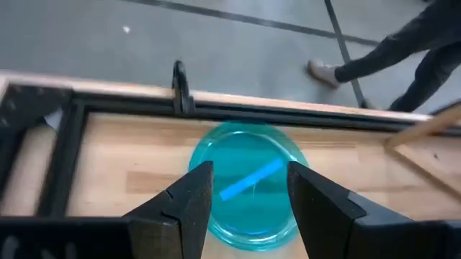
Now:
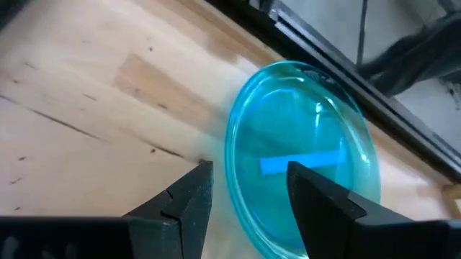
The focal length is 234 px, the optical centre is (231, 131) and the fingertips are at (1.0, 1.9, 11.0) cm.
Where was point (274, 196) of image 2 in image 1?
[240, 210]
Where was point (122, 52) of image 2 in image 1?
[123, 174]
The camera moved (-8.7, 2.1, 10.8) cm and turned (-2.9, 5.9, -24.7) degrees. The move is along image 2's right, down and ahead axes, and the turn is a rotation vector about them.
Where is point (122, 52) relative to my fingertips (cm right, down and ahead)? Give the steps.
In image 1: (123, 174)
Lens distortion: small
Without the rotation = (123, 174) rotated by (2.9, -5.9, 24.7) degrees = (87, 107)
Disparity in y = 107 - 52 = 55 px
Pixels from centre = 107 - 131 = -24 px
Depth = (focal length * move down - pixels from centre * move ahead) / disparity = (234 * 2.1 - (-24) * 10.8) / 55 = (491.4 - (-259.2)) / 55 = 750.6 / 55 = 13.6 cm
Right of the camera = (x - centre x) * depth / focal length = (122 - 231) * 13.6 / 234 = -6.3 cm
Down from the camera = (y - centre y) * depth / focal length = (52 - 131) * 13.6 / 234 = -4.6 cm
Offset = (right, down, depth) - fingertips = (-6.3, -4.6, 13.6) - (1.0, 1.9, 11.0) = (-7.3, -6.5, 2.6) cm
Between the fingers? no
